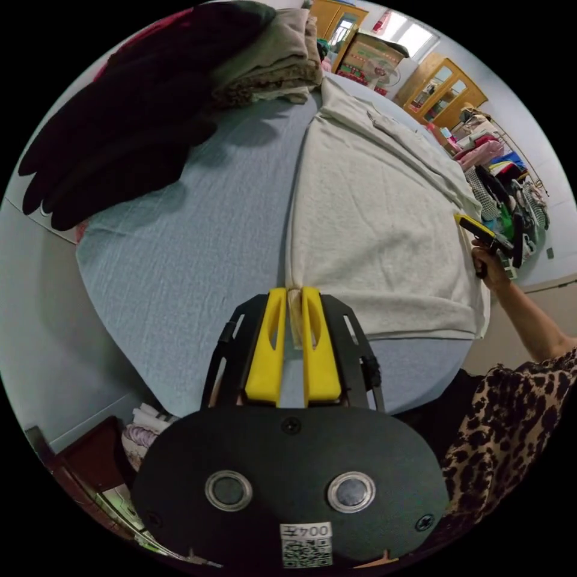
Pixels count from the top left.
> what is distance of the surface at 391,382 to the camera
~187 mm
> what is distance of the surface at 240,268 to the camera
~166 mm
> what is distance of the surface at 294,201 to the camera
~176 mm
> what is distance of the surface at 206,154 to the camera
~174 mm
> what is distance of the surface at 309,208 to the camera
~176 mm
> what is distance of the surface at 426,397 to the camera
~207 mm
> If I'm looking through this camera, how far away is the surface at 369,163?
~226 mm
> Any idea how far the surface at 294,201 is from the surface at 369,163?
~191 mm
